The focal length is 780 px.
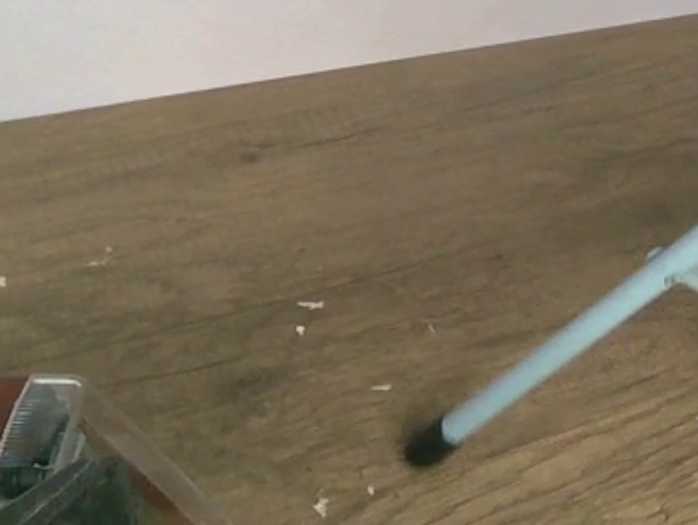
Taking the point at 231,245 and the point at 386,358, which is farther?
the point at 231,245

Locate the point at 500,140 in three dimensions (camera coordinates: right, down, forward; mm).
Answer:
(114, -92, 576)

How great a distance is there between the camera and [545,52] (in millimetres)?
660

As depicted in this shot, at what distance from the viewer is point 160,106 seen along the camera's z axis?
1.973ft

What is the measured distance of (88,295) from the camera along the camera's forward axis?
1.553 ft

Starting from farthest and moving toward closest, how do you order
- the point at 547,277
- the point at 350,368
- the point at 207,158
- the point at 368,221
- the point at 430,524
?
the point at 207,158
the point at 368,221
the point at 547,277
the point at 350,368
the point at 430,524

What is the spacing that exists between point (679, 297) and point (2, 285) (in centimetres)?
40.8

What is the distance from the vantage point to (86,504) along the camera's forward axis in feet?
0.287

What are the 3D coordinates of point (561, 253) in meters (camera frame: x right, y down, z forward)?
(0.138, -0.006, 0.495)

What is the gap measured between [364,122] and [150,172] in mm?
160

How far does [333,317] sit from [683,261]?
0.213 m

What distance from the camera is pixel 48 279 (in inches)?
19.00

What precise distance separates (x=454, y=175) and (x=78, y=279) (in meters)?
0.254

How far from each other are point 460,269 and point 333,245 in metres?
0.082

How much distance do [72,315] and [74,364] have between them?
0.035 meters

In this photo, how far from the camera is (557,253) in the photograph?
0.495m

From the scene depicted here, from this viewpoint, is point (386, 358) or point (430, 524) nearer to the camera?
point (430, 524)

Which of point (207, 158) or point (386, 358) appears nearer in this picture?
point (386, 358)

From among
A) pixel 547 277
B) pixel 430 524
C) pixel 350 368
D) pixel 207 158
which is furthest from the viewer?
pixel 207 158

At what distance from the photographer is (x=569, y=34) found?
682 mm

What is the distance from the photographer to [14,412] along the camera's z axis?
185 mm

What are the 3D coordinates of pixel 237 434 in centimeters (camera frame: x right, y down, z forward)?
(-5.6, 8.7, 40.9)

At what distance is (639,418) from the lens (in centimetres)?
41.1
